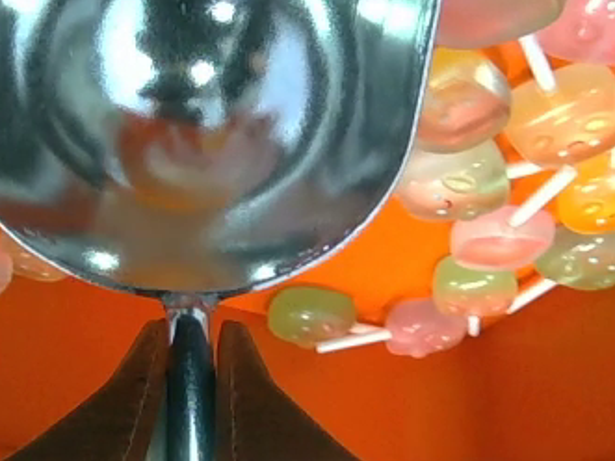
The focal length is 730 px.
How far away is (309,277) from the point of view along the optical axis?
0.190 m

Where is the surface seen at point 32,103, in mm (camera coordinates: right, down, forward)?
(-39, -18, 100)

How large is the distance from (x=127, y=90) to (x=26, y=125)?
0.015 m

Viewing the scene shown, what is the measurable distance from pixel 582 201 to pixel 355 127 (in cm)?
7.5

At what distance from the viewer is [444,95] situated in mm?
130

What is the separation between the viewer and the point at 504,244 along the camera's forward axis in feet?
0.559

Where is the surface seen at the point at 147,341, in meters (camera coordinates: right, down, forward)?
(-0.028, 0.020, 0.126)

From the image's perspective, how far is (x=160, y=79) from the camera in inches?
4.05

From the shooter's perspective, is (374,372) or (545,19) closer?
(545,19)

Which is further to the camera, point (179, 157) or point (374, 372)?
point (374, 372)

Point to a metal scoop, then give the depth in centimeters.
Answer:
[170, 71], 10.2 centimeters

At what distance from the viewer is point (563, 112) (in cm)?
13.5

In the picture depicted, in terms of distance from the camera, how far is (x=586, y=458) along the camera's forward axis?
0.178m

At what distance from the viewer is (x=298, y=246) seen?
4.60 inches

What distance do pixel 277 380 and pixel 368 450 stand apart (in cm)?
3.1

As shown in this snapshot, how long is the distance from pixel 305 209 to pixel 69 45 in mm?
42

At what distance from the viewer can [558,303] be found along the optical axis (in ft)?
0.645
